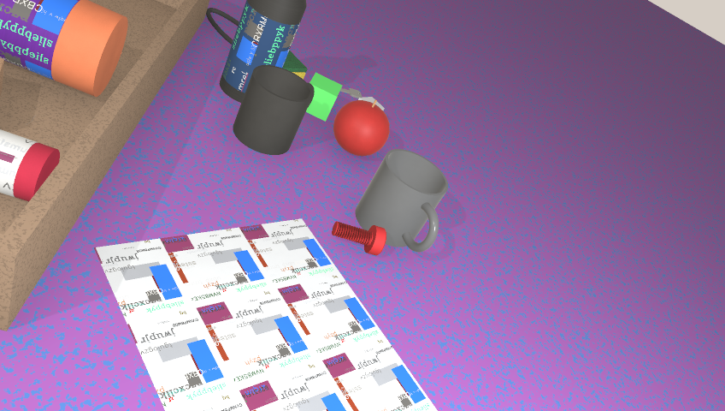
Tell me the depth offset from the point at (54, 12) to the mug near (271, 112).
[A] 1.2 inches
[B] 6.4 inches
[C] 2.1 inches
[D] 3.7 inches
D
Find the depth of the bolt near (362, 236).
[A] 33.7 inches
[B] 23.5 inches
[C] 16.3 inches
B
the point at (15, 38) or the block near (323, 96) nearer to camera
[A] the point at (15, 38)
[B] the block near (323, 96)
A
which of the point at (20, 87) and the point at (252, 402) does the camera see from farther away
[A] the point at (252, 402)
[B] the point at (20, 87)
B
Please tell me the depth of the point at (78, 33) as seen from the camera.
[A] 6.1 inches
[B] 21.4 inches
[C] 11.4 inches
B
